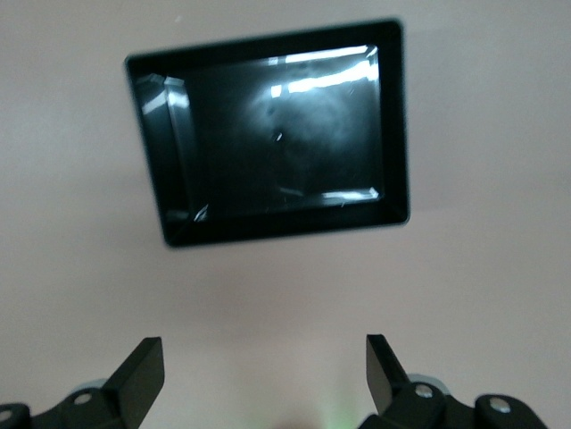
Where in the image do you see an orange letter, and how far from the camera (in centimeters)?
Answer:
There isn't an orange letter in this view.
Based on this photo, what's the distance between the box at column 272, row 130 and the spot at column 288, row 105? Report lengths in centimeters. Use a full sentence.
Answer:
A straight line from the box at column 272, row 130 to the spot at column 288, row 105 would be 4.3 cm long.
